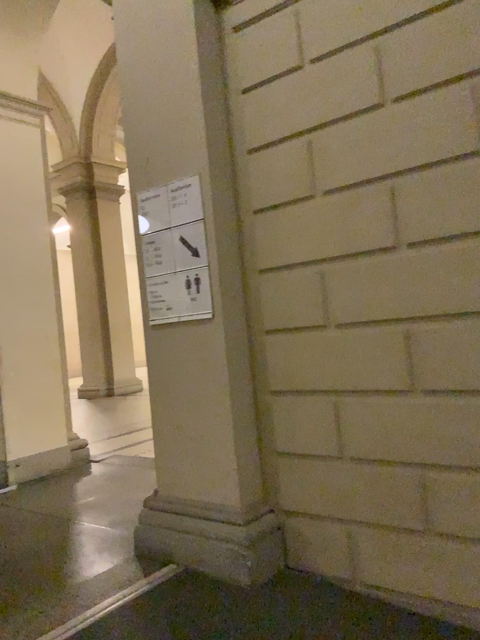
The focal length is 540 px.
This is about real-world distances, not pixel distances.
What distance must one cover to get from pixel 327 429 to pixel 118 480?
2.26m

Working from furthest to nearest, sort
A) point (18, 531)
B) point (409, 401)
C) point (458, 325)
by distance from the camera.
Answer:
1. point (18, 531)
2. point (409, 401)
3. point (458, 325)

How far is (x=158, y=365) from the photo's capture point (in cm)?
272

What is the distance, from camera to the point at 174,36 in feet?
8.46

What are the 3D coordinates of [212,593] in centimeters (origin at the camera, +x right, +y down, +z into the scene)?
(-12, 115, 230)

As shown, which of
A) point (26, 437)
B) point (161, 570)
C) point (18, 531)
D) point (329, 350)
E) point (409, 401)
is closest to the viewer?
point (409, 401)

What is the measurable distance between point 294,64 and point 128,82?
3.08 ft

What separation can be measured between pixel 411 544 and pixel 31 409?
339cm

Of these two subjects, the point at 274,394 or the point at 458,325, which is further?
the point at 274,394

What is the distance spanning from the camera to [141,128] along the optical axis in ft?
9.04

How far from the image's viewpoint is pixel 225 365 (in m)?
2.48

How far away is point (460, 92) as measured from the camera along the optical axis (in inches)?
76.7

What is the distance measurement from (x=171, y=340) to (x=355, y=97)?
1.38 m

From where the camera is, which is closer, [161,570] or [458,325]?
[458,325]

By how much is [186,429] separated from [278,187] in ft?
4.05

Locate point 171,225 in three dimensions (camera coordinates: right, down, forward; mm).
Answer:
(-332, -460, 2635)

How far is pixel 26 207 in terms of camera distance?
465 cm

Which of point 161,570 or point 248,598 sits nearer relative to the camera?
point 248,598

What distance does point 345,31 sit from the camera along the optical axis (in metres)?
2.21

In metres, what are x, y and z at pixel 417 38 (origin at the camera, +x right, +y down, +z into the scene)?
(0.67, -1.06, 2.04)

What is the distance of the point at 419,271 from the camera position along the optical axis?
6.81 feet

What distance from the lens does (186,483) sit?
2675mm

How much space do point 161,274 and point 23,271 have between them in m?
2.37
